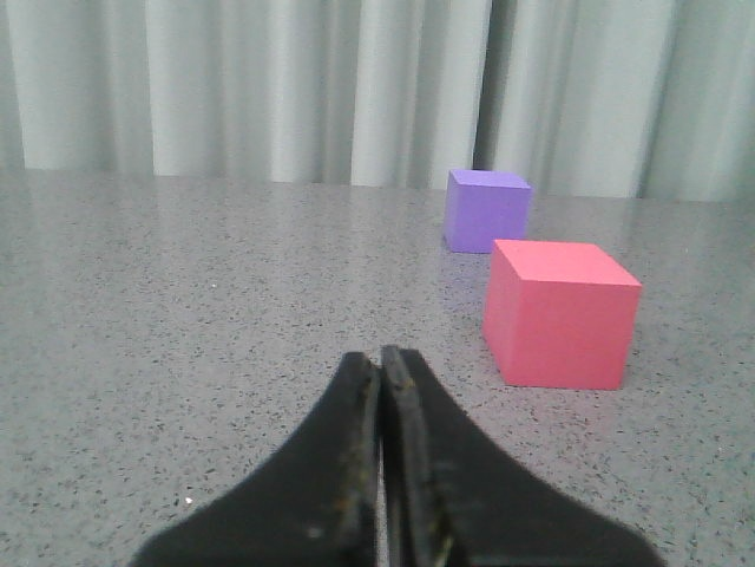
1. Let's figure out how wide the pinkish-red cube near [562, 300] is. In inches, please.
3 inches
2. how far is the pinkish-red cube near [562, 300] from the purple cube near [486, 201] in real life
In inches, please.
8 inches
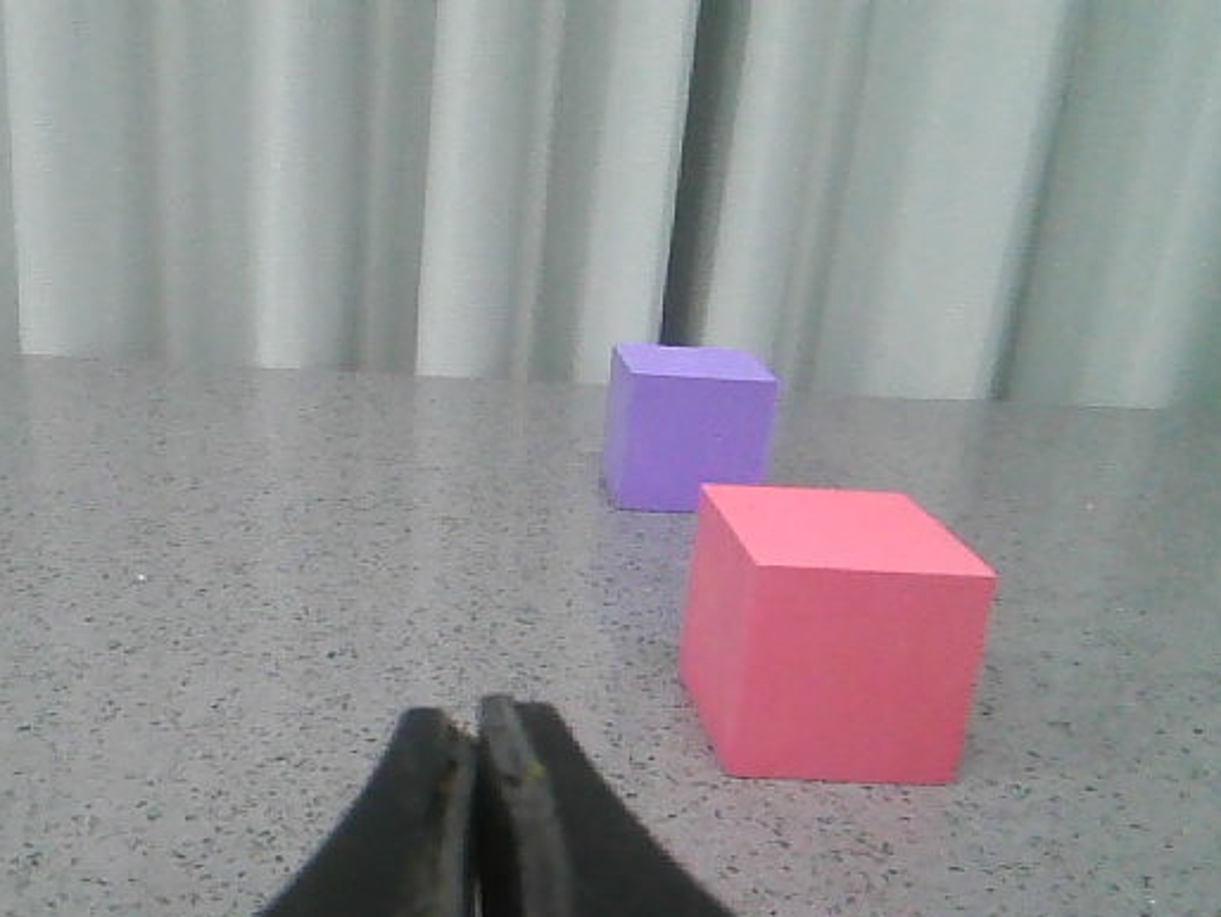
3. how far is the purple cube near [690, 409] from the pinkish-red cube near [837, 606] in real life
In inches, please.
8 inches
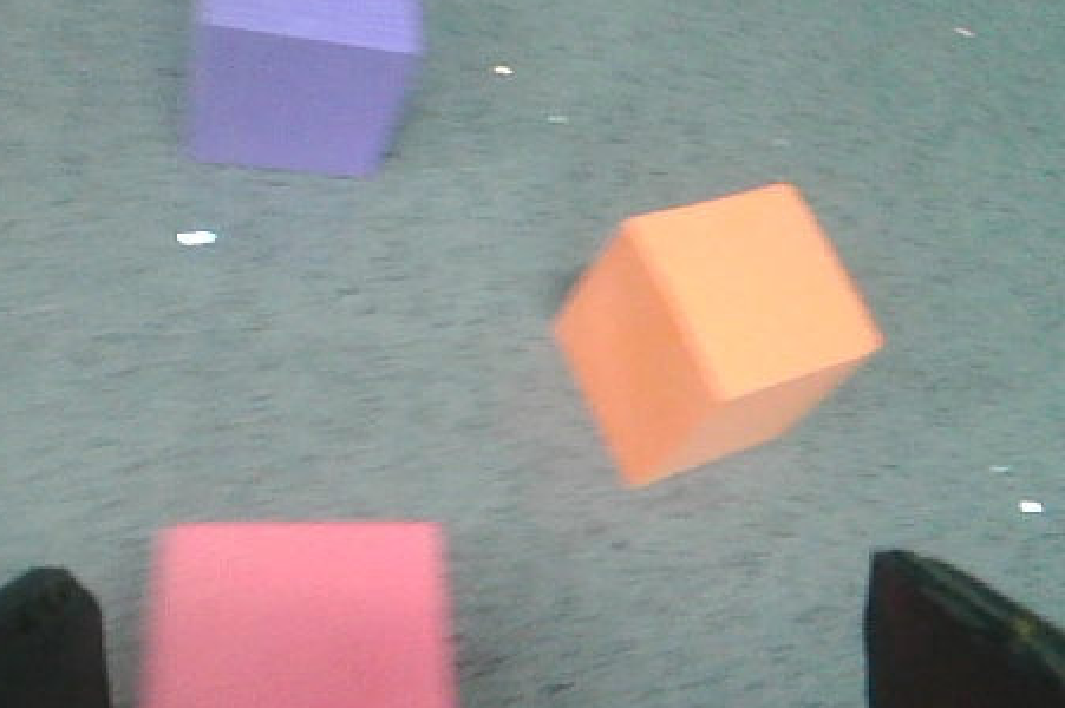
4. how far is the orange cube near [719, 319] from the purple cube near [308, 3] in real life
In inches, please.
6 inches
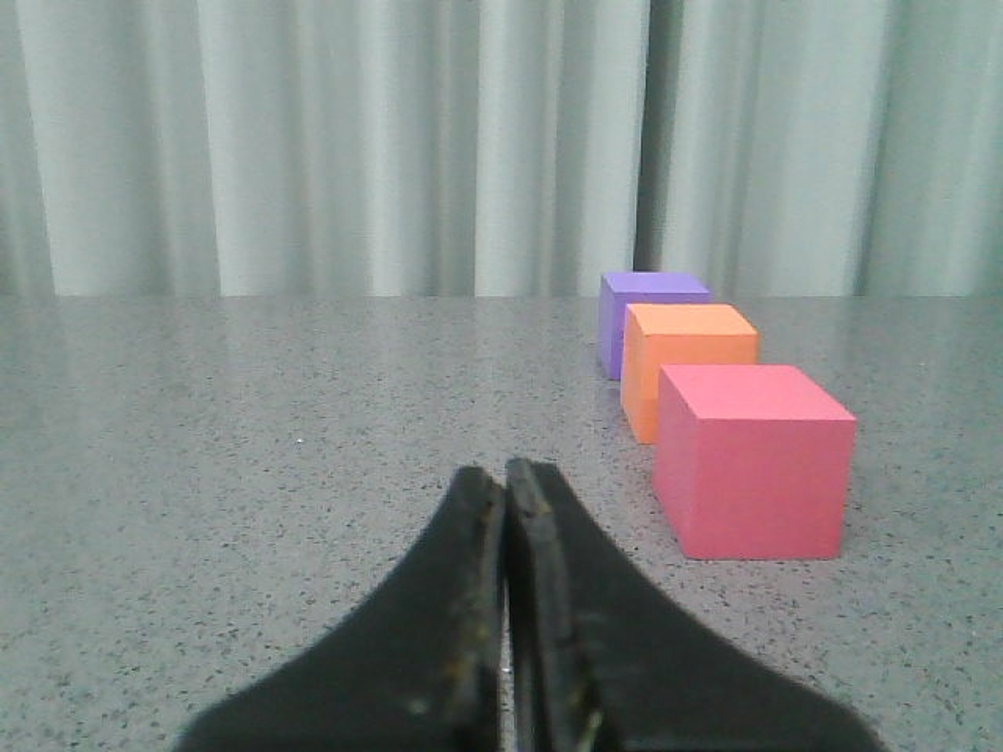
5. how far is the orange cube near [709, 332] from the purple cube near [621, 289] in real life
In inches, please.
4 inches
